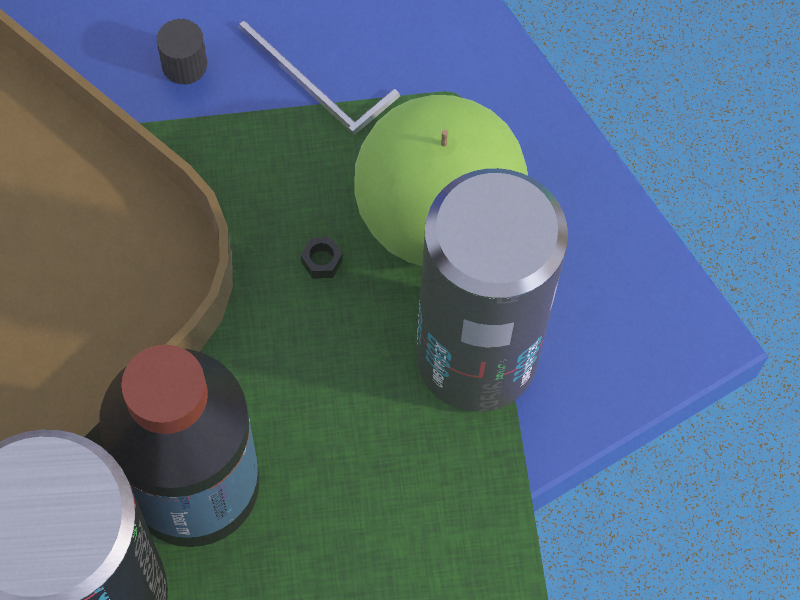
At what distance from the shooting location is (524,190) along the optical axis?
0.664 m

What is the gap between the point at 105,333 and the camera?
78.0 cm

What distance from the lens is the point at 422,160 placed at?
0.742 metres

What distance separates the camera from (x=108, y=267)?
0.792m

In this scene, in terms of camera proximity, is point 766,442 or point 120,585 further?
point 766,442

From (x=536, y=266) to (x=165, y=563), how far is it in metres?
0.212

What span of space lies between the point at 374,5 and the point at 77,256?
18.7 cm

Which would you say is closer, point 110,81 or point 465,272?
point 465,272

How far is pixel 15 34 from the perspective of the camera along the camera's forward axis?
0.813 metres

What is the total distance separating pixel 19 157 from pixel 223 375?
0.194 m

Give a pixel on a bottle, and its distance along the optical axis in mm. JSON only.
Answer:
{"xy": [182, 444], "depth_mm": 658}

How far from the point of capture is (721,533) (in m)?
1.663

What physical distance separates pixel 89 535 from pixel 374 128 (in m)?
0.234

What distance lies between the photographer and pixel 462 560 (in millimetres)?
746

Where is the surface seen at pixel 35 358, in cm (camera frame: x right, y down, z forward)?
(-15.8, 2.5, 77.5)

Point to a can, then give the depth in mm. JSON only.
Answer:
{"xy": [487, 287], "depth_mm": 650}

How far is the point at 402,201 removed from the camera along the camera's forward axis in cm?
74.4

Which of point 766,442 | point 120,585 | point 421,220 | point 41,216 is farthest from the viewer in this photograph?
point 766,442

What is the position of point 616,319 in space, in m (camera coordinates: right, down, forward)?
(0.096, 0.009, 0.790)
